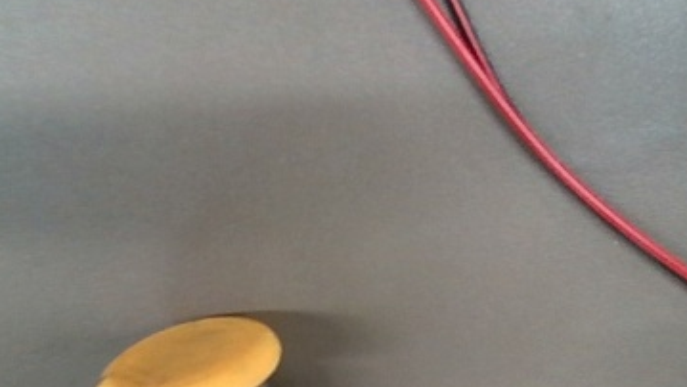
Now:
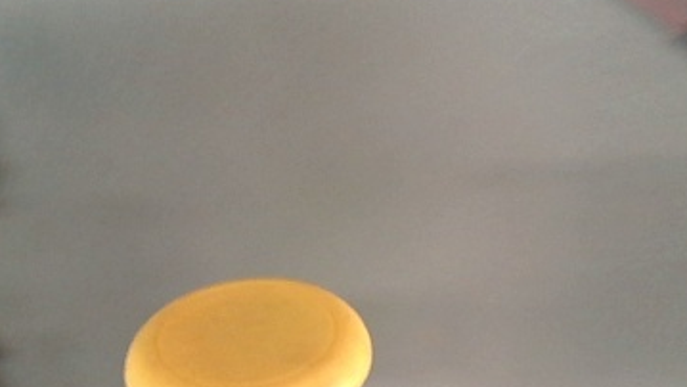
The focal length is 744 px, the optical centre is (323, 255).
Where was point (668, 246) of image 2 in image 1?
out of view
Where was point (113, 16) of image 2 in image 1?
[26, 286]
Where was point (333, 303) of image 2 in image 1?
moved
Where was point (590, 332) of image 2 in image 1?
out of view
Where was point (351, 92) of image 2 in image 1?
out of view
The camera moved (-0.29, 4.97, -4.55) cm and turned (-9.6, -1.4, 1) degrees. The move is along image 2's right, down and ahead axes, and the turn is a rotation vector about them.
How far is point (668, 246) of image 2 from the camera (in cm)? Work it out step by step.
In image 1: out of view, so can't triangulate
Depth ≈ 23.2 cm
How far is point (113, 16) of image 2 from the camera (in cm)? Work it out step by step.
In image 1: (26, 286)
Lens distortion: small
Without the rotation = (26, 286) rotated by (9.6, 1.4, -1) degrees = (45, 166)
Shift in y = 166 - 16 = 150 px
Pixels from centre = 166 - 255 = -89 px
Depth = (focal length * move down - pixels from centre * move ahead) / shift = (744 * 4.97 - (-89) * (-4.55)) / 150 = (3697.68 - 404.95) / 150 = 3292.73 / 150 = 22.0 cm
